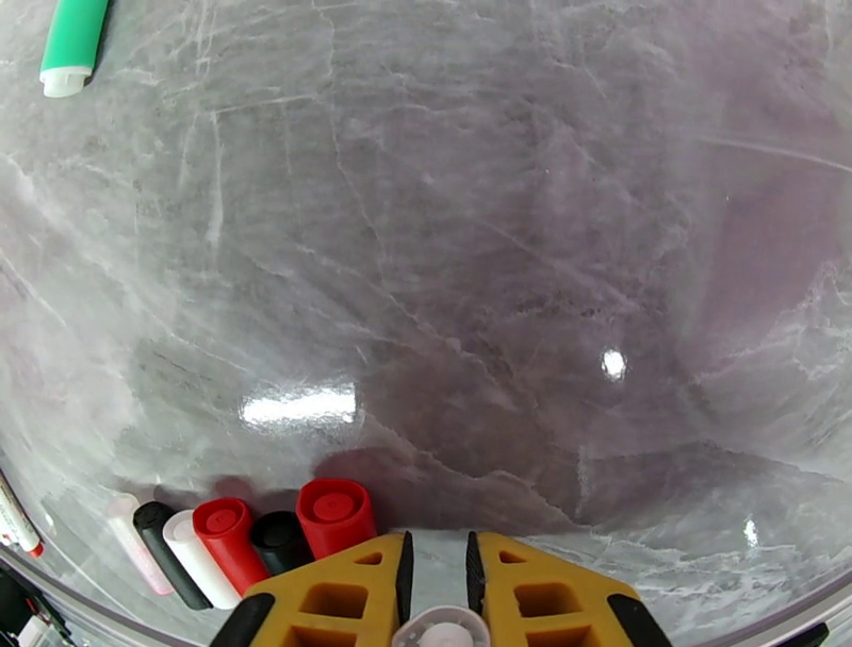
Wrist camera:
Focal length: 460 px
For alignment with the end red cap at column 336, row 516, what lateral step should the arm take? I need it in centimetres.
left: 2.4 cm
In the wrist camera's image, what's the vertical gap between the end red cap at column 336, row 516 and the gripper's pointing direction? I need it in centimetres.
up: 1.0 cm
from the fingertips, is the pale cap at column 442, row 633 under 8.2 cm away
yes
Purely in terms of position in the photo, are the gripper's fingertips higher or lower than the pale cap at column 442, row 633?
higher
